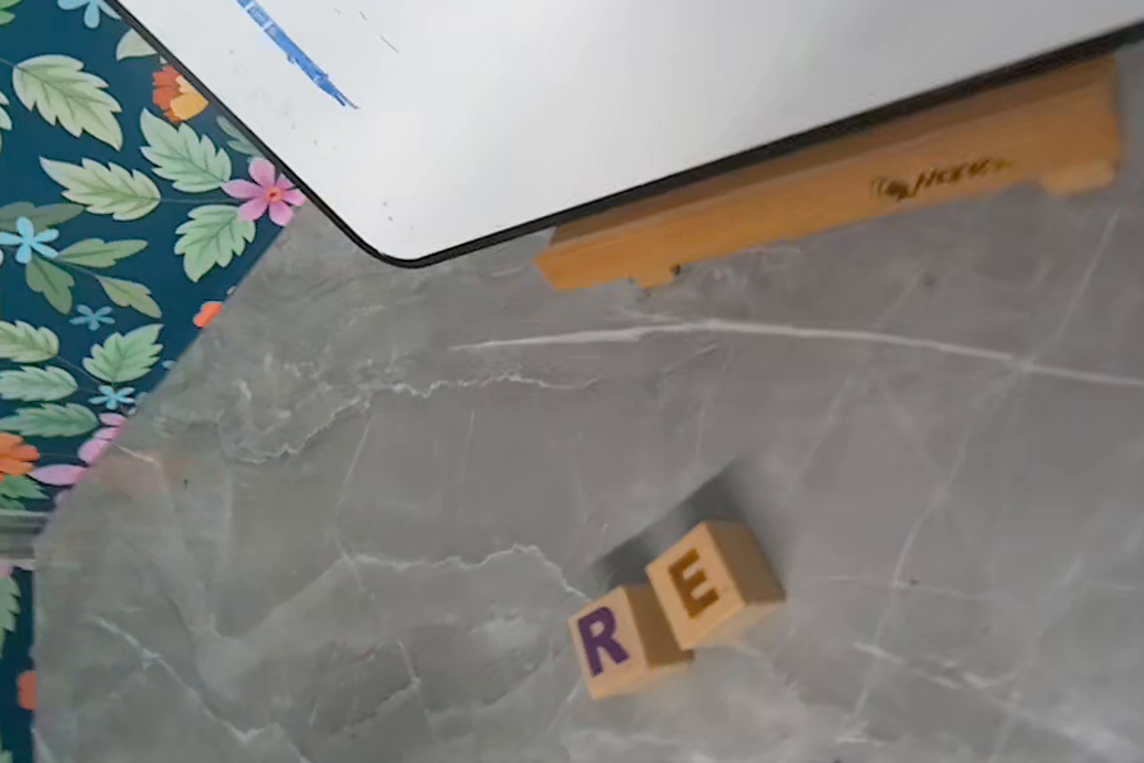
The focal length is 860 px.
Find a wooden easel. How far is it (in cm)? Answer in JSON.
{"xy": [1025, 133], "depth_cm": 22.1}
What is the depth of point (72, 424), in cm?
71.5
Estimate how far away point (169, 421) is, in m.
0.66
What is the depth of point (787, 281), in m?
0.32
